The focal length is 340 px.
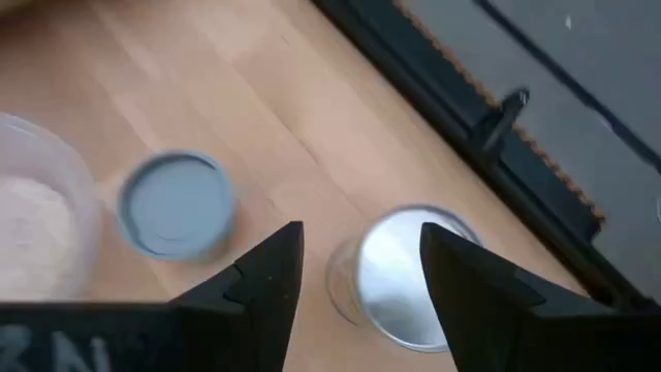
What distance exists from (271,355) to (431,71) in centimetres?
27.6

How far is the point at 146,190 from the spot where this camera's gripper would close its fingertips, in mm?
139

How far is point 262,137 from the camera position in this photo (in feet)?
0.88

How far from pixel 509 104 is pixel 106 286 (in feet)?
1.06

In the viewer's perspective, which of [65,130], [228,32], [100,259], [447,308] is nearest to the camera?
[447,308]

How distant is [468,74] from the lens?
0.30 metres

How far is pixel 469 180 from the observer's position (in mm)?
283

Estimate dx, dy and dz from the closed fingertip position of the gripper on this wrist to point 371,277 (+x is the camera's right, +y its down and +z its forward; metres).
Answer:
(0.008, 0.023, 0.043)

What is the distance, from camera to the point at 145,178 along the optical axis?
0.19m

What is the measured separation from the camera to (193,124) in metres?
0.26

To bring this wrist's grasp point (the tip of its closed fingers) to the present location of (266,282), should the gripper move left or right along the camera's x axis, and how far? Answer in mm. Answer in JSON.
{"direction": "left", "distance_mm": 24}

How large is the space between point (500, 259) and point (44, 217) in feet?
0.85

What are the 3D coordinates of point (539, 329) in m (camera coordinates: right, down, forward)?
(0.035, 0.024, 0.056)

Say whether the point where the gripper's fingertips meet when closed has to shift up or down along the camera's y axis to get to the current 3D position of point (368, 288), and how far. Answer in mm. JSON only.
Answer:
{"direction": "down", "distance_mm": 28}

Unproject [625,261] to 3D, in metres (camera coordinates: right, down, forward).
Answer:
(0.231, 0.061, 0.261)

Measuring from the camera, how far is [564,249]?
27.0 centimetres

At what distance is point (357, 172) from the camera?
27.1 centimetres

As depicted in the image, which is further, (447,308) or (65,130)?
(65,130)

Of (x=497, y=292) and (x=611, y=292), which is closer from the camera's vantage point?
(x=497, y=292)

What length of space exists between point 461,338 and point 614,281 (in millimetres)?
262

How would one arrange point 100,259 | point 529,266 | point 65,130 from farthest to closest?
point 529,266 → point 65,130 → point 100,259

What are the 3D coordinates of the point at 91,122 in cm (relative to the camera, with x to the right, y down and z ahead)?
(-18.0, -4.7, 25.1)

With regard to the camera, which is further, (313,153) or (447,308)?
(313,153)

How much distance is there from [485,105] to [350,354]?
8.90 inches

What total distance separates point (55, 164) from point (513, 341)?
25.1cm

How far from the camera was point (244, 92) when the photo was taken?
277 millimetres

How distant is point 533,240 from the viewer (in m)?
0.28
